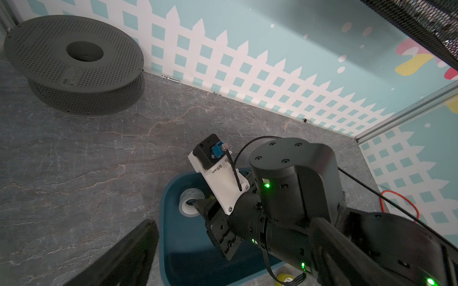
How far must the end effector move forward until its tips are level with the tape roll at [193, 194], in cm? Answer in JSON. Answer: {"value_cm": 17.0}
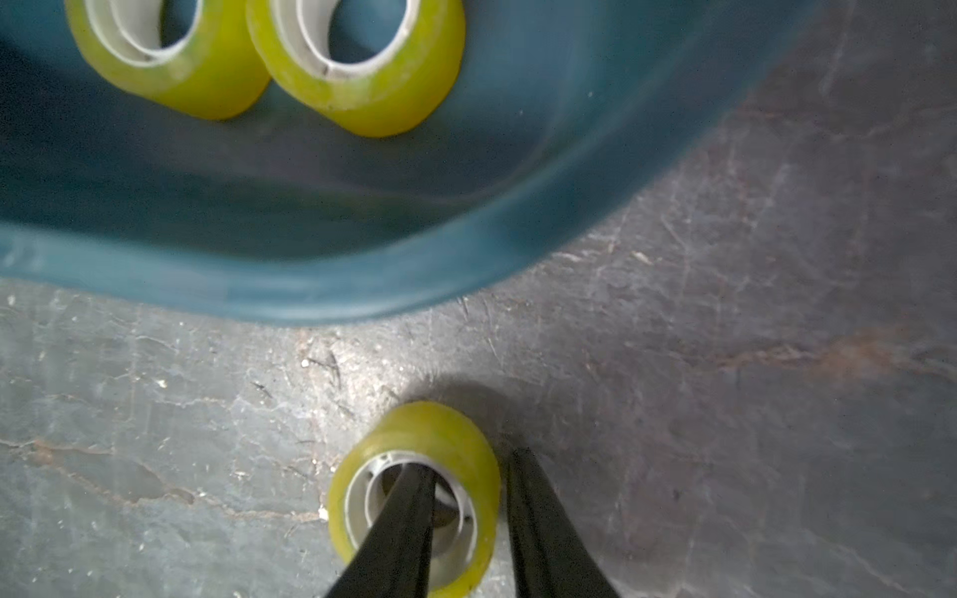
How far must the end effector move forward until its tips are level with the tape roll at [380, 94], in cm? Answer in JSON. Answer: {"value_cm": 2.7}
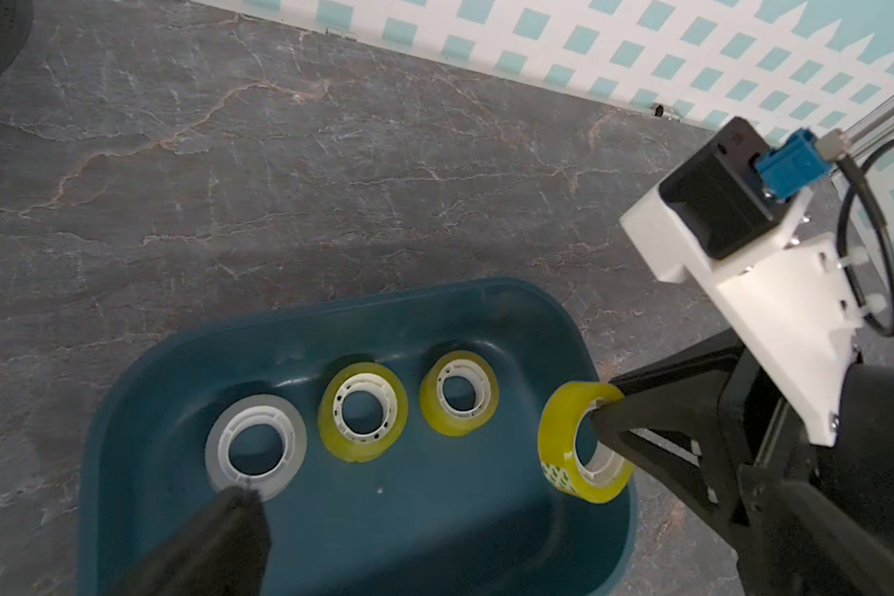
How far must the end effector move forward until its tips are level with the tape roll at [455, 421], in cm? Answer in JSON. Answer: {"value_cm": 16.7}
